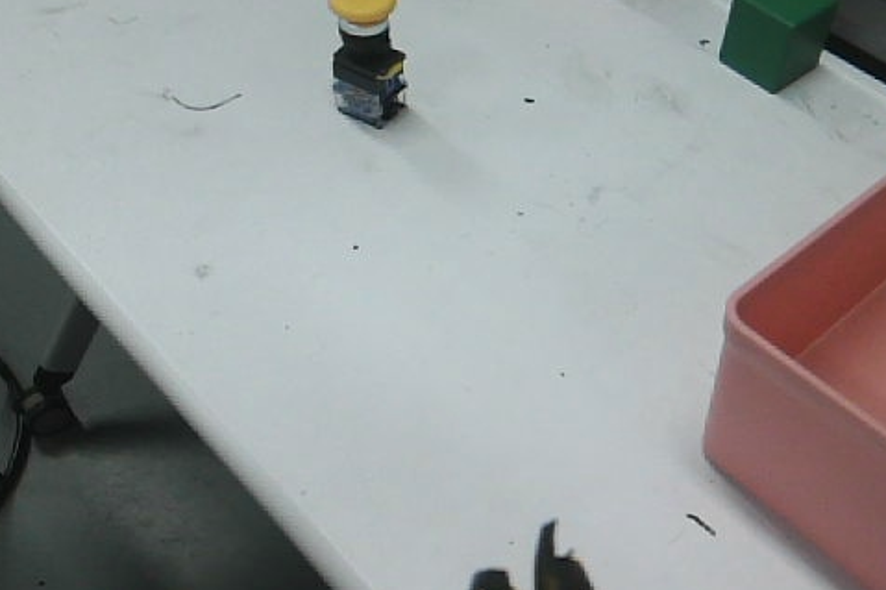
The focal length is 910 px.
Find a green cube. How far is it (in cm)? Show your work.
Location: (781, 19)
Opposite edges: (732, 13), (822, 47)
Apparent size = √((822 − 732)² + (47 − 13)²) = 96 px
Real size ≈ 6.3 cm
Depth = focal length × real size / apparent size = 910 × 6.3 / 96 = 59.7 cm
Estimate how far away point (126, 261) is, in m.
0.48
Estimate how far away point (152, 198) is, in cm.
51.2
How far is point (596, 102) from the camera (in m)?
0.58
